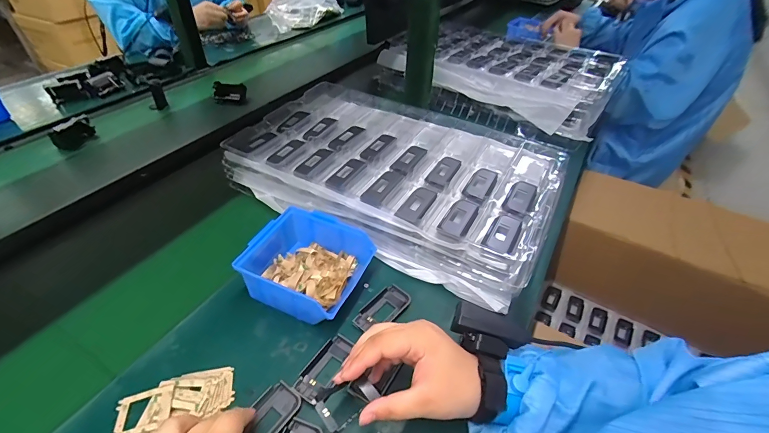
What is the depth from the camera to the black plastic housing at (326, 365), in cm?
40.1
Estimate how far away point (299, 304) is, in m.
0.44
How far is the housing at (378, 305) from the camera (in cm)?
46.0
